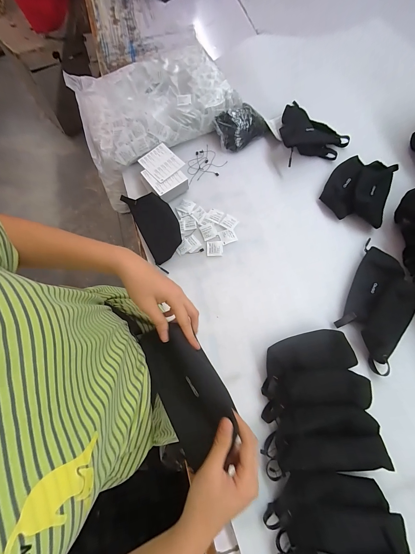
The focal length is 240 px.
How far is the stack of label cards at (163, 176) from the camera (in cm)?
66.0
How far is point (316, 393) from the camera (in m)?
0.467
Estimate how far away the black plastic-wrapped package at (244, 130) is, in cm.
69.7
